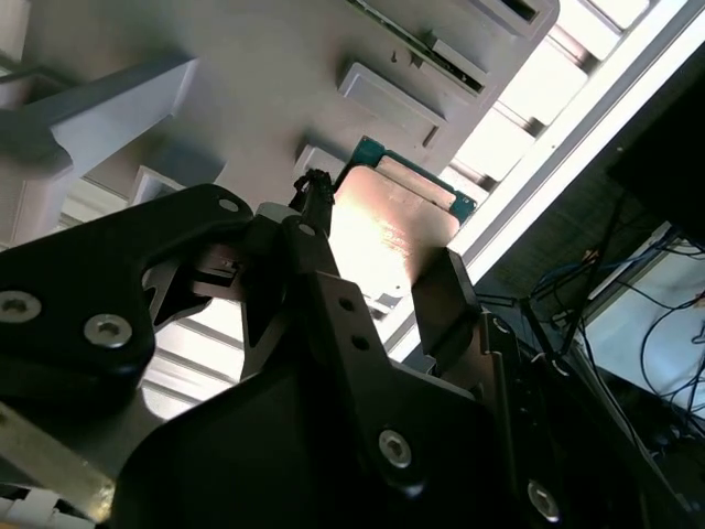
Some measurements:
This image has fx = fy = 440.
Which is nearer to the camera, would you say: pixel (x=509, y=132) or pixel (x=95, y=136)?
Pixel (x=95, y=136).
How distant is pixel (x=95, y=136) from pixel (x=613, y=430)?
174mm.
Looking at this photo, what's the depth of pixel (x=430, y=82)?
224mm.
Pixel (x=613, y=430) is how far from the camera?
95mm.
